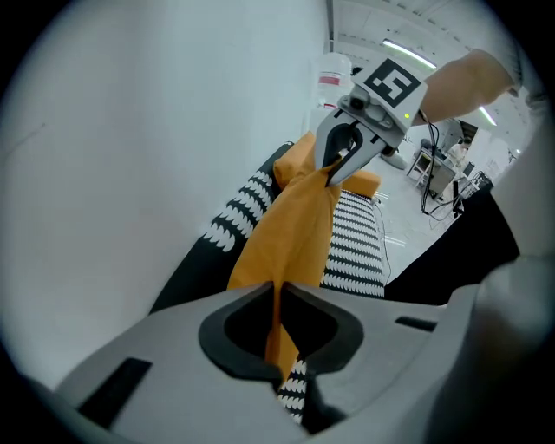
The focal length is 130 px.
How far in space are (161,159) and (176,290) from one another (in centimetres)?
23.8

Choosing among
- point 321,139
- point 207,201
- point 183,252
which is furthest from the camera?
point 207,201

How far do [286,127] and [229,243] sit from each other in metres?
0.702

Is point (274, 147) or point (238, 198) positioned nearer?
point (238, 198)

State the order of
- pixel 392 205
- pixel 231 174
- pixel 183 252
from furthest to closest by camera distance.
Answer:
1. pixel 392 205
2. pixel 231 174
3. pixel 183 252

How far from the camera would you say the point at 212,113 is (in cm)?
20.4

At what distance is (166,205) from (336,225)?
0.711 m

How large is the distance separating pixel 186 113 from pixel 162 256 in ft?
0.839

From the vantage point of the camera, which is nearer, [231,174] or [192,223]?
[192,223]

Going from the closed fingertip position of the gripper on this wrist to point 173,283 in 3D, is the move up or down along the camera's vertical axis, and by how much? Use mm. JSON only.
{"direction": "down", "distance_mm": 72}

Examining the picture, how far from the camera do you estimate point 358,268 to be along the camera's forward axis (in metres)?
0.524

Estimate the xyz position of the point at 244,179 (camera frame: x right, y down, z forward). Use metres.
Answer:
(-0.106, -0.135, 0.417)

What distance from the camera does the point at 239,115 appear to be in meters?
0.283

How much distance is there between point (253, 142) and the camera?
0.396 meters

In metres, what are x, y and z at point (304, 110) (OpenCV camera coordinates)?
(0.247, -0.943, 0.913)

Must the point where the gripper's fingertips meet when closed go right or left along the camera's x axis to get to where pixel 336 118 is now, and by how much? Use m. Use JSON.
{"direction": "right", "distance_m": 0.078}

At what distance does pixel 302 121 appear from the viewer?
3.198ft

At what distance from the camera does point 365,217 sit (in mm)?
732

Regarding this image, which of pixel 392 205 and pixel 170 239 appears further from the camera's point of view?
pixel 392 205

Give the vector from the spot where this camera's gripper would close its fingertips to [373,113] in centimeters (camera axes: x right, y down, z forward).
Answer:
(11.4, -18.9, 0.4)

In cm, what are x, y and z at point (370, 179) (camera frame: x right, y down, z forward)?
(65.6, -28.7, 76.9)

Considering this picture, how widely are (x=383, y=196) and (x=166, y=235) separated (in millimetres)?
2228

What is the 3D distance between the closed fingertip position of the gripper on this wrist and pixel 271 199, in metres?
0.360

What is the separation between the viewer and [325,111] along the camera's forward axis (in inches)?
33.58

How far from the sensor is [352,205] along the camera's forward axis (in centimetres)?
78.6

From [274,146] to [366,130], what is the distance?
1.682ft

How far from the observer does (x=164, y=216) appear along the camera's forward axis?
0.607 ft
